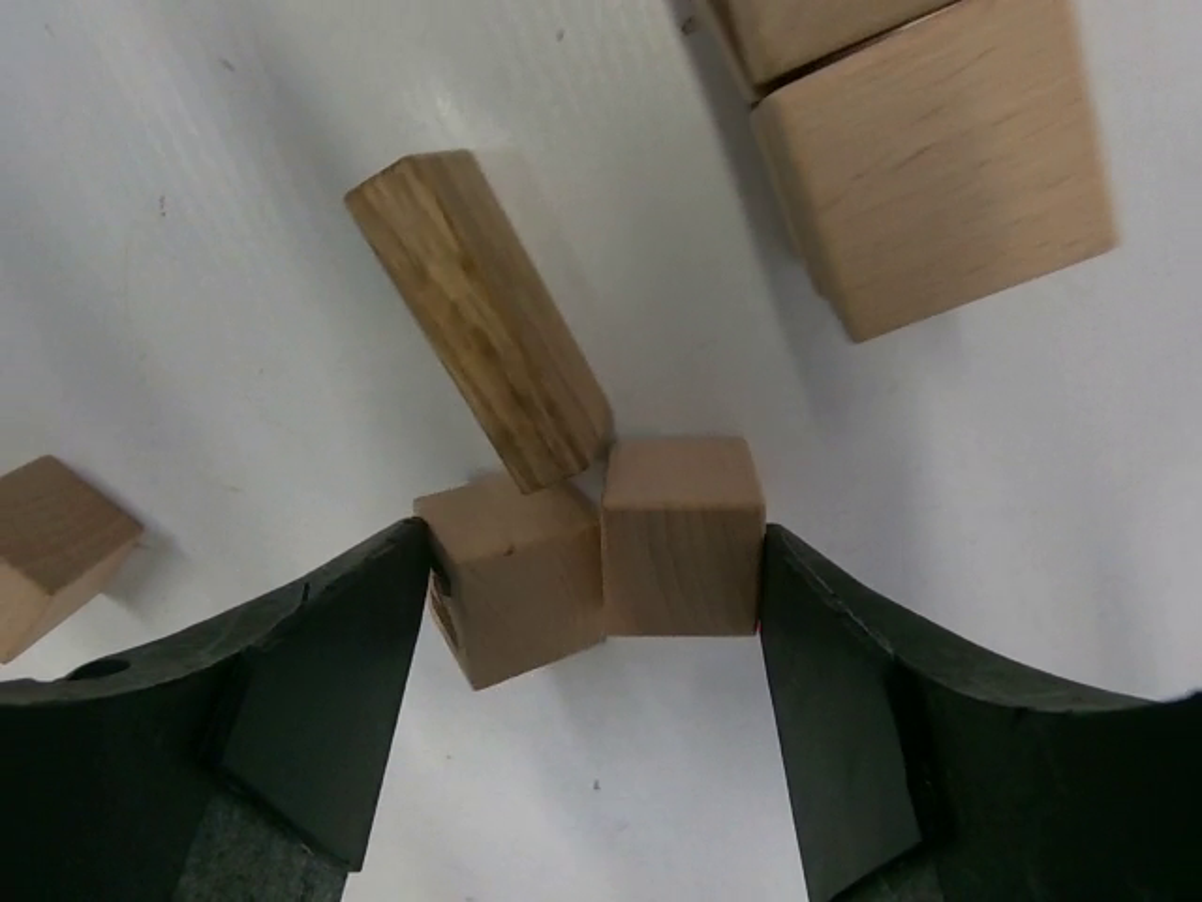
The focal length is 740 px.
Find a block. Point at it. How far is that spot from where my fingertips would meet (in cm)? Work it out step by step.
Where the fingertips would meet: pixel (589, 539), depth ≈ 14.9 cm
Block: pixel (432, 220), depth ≈ 11.6 cm
Ahead = object depth − fingertip depth = 11.6 − 14.9 = -3.3 cm
Right of the fingertips ≈ -2.4 cm
Down from the fingertips ≈ -5.4 cm
Straight-line distance = √(ahead² + right² + down²) = √((-3.3)² + (-2.4)² + (-5.4)²) = 6.8 cm
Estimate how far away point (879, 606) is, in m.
0.10
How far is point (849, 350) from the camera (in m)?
0.15
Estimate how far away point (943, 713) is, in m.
0.06
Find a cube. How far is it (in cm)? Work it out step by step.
Location: (515, 587)
Edge pixels: (487, 478), (547, 662)
Size in the image = √((547 − 487)² + (662 − 478)²) = 194 px
Physical size ≈ 4.1 cm
Distance from the camera = focal length × physical size ÷ size in the image = 740 × 4.1 ÷ 194 = 15.6 cm
